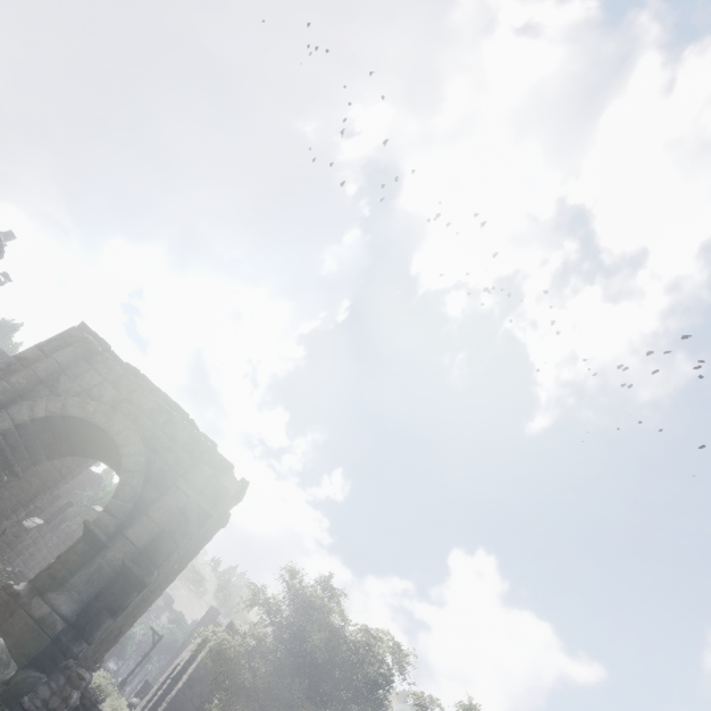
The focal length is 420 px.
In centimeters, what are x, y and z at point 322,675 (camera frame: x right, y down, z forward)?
(-136, 1233, 1716)

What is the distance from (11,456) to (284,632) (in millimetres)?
12058

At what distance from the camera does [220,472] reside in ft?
41.8

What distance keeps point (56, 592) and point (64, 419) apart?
4.54 metres

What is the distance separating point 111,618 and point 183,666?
70.7 feet

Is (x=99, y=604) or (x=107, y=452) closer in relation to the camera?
(x=99, y=604)

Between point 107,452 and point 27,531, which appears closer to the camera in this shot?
point 107,452

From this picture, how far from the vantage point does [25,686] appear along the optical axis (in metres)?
8.34

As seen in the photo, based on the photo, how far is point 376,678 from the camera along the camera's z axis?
17116 mm

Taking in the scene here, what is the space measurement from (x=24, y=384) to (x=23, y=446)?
1.85 meters

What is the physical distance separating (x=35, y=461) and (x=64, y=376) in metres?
2.95

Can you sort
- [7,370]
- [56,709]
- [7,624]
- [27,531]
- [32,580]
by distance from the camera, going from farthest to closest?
[27,531]
[7,370]
[32,580]
[7,624]
[56,709]

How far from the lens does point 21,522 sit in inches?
847

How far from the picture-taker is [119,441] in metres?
12.2

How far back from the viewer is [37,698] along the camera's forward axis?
7.47 meters

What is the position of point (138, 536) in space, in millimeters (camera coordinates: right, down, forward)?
(-5484, 4483, 10881)

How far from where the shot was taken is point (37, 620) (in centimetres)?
923

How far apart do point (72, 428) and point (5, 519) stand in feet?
35.6

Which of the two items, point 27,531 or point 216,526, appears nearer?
point 216,526

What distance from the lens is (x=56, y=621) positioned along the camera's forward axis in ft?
30.6

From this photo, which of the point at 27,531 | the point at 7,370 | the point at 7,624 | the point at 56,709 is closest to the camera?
the point at 56,709

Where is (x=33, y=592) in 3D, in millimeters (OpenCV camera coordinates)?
(-7238, 5247, 9790)

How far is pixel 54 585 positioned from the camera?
1001cm
